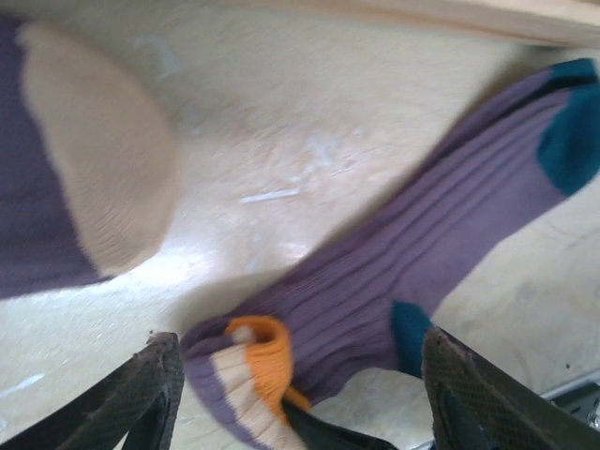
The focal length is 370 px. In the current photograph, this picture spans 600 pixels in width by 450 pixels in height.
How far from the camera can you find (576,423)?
2.16 inches

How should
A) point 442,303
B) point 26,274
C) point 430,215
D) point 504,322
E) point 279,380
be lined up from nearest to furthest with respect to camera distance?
point 26,274 < point 279,380 < point 430,215 < point 442,303 < point 504,322

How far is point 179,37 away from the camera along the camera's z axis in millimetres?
120

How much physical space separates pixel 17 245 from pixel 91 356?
6.2 cm

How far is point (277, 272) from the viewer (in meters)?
0.168

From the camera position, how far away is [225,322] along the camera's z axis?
15.9 centimetres

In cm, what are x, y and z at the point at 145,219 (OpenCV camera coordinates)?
(-4.8, -0.1, 11.5)

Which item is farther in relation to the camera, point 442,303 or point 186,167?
point 442,303

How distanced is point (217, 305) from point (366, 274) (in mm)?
77

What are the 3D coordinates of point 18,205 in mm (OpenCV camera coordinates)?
(-82, -5, 106)

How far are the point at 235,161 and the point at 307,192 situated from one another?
3.5 cm

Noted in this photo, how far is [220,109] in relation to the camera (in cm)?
13.3

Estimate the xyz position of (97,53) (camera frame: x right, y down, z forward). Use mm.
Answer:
(-62, -52, 112)

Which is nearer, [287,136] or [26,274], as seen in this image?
[26,274]

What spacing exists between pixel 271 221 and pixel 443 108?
0.324 ft

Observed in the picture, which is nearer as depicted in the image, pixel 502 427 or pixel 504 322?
pixel 502 427

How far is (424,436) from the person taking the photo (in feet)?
0.898

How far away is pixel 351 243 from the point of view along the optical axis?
17.9 centimetres

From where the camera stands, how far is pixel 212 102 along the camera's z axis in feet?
0.429

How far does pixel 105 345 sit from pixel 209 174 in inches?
3.20

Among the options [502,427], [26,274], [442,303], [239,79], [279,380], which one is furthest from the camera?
[442,303]

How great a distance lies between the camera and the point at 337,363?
0.200 metres

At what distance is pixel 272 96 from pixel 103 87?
5.8 cm
